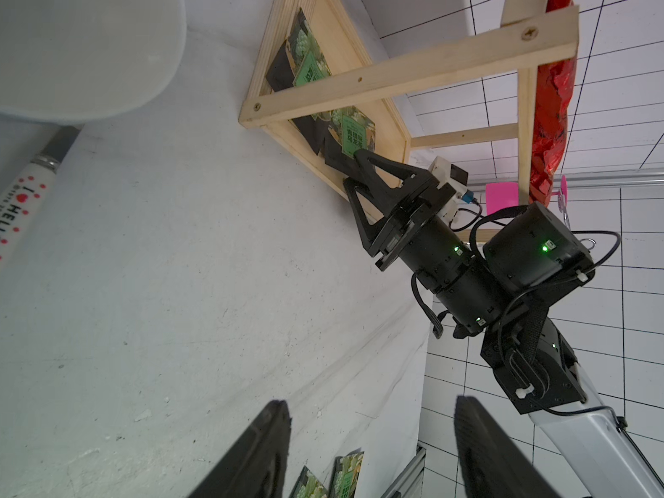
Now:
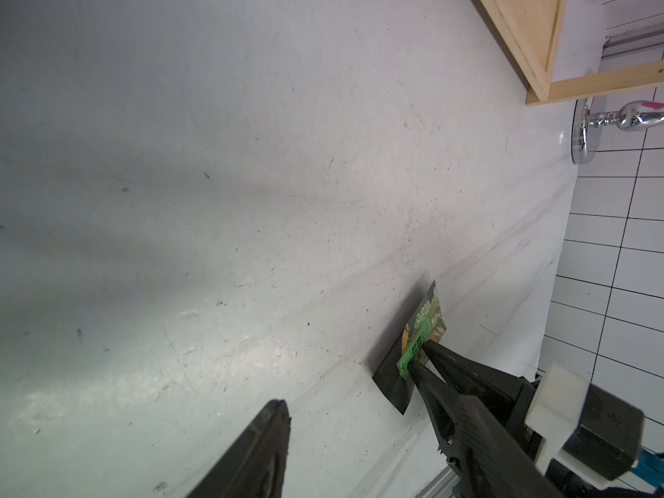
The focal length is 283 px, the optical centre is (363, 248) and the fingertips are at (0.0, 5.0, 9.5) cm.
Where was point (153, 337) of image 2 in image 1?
[56, 477]
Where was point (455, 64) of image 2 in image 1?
[326, 227]
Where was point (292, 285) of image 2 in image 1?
[183, 411]
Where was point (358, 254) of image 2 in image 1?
[242, 375]
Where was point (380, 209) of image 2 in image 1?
[263, 337]
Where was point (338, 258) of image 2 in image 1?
[225, 381]
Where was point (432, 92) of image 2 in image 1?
[307, 248]
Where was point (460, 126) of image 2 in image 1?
[331, 265]
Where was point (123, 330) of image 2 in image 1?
[33, 477]
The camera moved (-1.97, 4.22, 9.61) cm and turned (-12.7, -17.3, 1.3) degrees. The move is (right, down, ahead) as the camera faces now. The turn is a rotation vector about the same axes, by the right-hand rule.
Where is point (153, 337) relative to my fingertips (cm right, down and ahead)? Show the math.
Match in image 1: (56, 477)
Lens distortion: small
Corrected for the turn = (56, 477) rotated by (12.7, 17.3, -1.3) degrees = (224, 359)
Shift in x = 224 - 153 = 71 px
Pixels from centre = 224 - 363 = -139 px
Depth = (focal length × move right - pixels from centre × move ahead) / shift = (283 × (-1.97) - (-139) × 9.61) / 71 = (-557.51 - (-1335.79)) / 71 = 778.28 / 71 = 11.0 cm
Right of the camera ≈ -8.2 cm
Down from the camera ≈ 3.2 cm
Offset = (right, down, depth) - fingertips = (-8.2, 3.2, 11.0) - (0.0, 5.0, 9.5) = (-8.2, -1.8, 1.5) cm
Between the fingers? no
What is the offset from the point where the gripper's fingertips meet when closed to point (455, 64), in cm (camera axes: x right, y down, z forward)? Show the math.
Match in image 1: (326, 227)
Lens distortion: small, but non-square pixels can throw off triangulation
Depth ≈ 23.1 cm
Right of the camera ≈ 7.5 cm
Down from the camera ≈ -14.1 cm
Offset = (right, down, depth) - fingertips = (7.5, -14.1, 23.1) - (0.0, 5.0, 9.5) = (7.5, -19.1, 13.6) cm
Between the fingers? no
